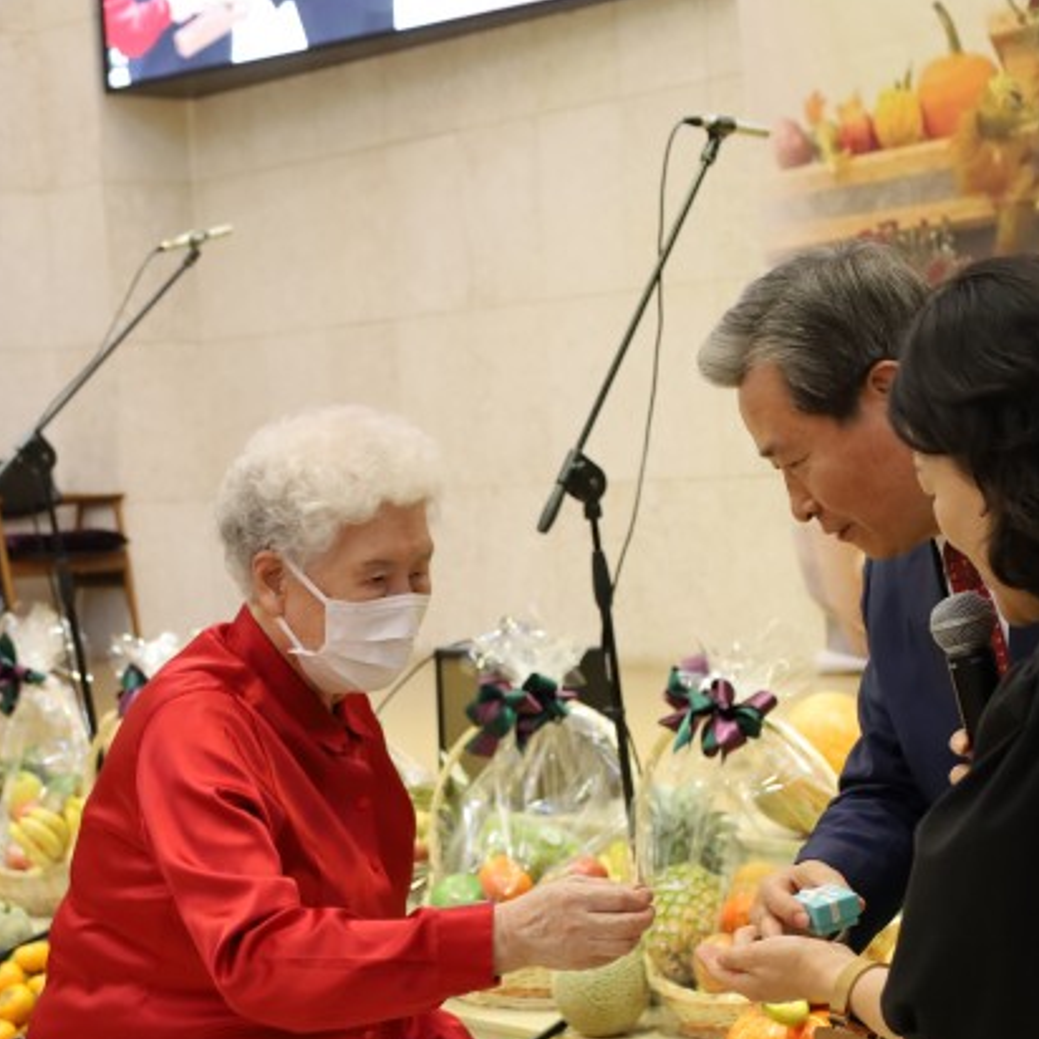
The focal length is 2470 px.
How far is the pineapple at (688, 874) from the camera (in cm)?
409.8
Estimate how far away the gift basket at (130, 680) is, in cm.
538.3
